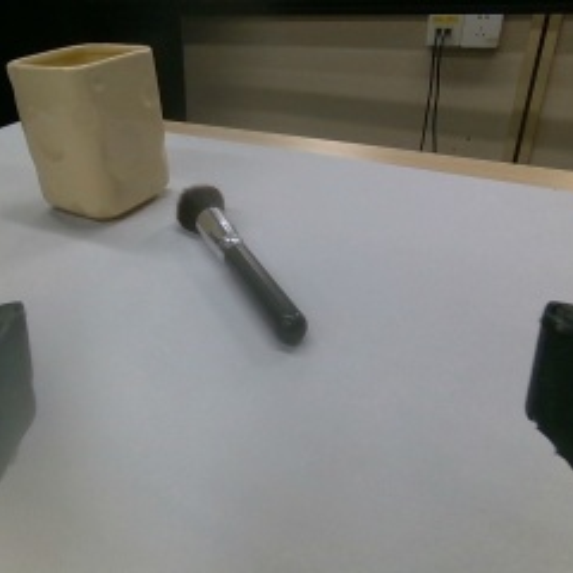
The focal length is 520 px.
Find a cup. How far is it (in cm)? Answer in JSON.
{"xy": [84, 87], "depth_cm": 32.8}
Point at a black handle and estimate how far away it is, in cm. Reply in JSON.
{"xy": [287, 321], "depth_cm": 24.6}
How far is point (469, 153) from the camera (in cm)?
142.6
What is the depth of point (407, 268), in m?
0.301
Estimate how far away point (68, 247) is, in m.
0.355
